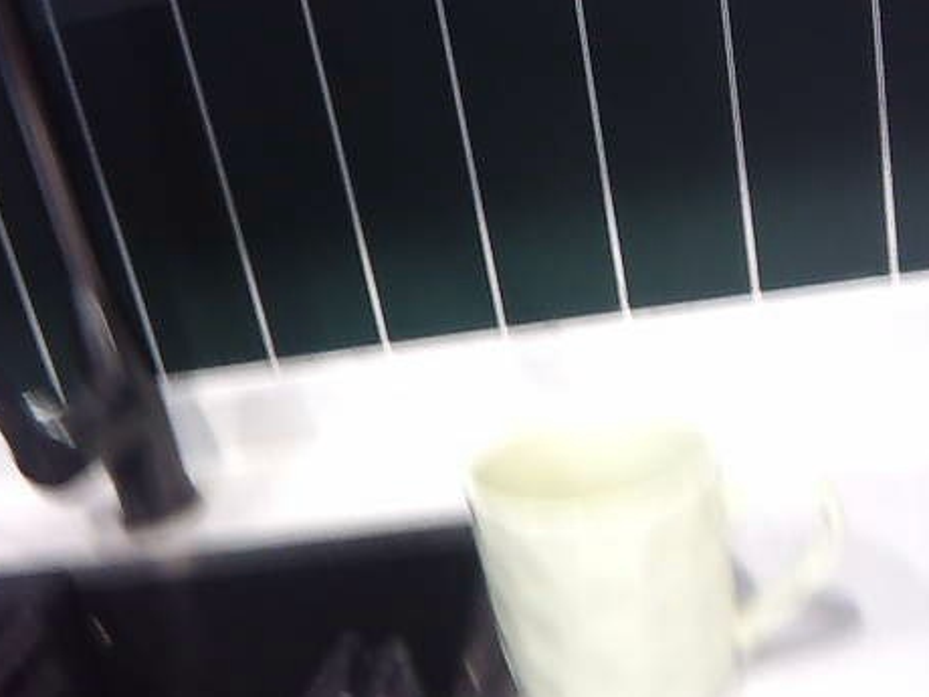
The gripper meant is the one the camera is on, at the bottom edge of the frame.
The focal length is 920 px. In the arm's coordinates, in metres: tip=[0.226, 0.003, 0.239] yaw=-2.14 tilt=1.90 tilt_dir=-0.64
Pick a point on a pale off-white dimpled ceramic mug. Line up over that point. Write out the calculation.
Pale off-white dimpled ceramic mug: pixel (602, 584)
Going straight down, the gripper lands: below the picture
Gap right in the picture ≈ 0.031 m
Gap up in the picture ≈ 0.183 m
Picture right, in the arm's axes = (cos(yaw), sin(yaw)) = (cos(-2.14), sin(-2.14)) = (-0.539, -0.842)
Picture up, in the arm's axes = (-sin(yaw), cos(yaw)) = (0.842, -0.539)
Move = gap right × picture right + gap up × picture up = 0.031 × (-0.539, -0.842) + 0.183 × (0.842, -0.539) = (0.137, -0.125) m
Goal = tip + move = (0.226, 0.003) + (0.137, -0.125) = (0.363, -0.122) m
Length of the move = √(0.137² + (-0.125)²) = 0.185 m
Lined up before the move (within 0.02 m)? 0.185 ≥ 0.02, so no
